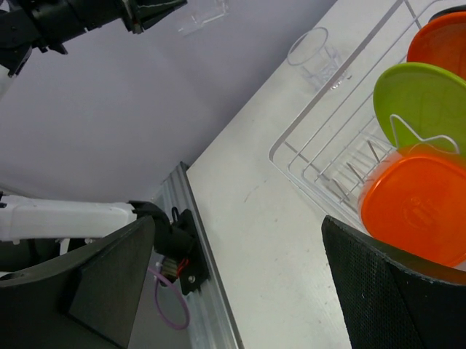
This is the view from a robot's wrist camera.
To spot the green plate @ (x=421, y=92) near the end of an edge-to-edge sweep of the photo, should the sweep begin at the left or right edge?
left
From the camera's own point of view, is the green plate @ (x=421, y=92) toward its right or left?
right
